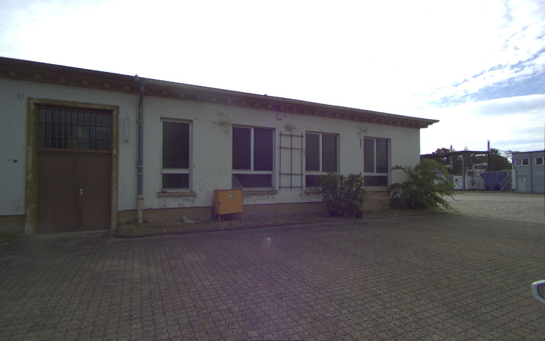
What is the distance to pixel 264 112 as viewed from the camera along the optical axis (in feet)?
33.1

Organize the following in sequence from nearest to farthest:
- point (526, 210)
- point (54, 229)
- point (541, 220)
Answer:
point (54, 229)
point (541, 220)
point (526, 210)

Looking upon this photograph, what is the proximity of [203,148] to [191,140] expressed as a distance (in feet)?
1.37

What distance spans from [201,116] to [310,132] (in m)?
4.25

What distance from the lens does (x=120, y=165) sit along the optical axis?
804 cm

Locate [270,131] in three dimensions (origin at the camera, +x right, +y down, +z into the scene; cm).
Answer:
(-14, -147, 1036)

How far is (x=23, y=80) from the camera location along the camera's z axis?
7088mm

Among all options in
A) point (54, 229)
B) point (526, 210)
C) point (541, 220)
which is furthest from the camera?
point (526, 210)

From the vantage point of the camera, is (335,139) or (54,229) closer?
(54,229)

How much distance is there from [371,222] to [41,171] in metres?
9.58

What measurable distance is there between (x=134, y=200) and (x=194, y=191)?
170cm

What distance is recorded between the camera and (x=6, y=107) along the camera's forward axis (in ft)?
22.8

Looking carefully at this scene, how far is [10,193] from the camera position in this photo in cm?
697

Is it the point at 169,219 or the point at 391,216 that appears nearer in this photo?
the point at 169,219

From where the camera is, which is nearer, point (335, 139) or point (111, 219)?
point (111, 219)

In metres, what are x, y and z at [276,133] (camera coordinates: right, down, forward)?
(0.06, -1.39, 10.32)

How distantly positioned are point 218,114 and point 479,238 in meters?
8.11

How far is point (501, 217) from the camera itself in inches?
408

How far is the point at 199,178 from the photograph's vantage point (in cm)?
903

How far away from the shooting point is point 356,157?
11995 millimetres

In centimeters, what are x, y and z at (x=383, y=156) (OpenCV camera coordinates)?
(507, -73, 1301)

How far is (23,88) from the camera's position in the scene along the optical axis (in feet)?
23.4

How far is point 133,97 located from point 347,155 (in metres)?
8.20
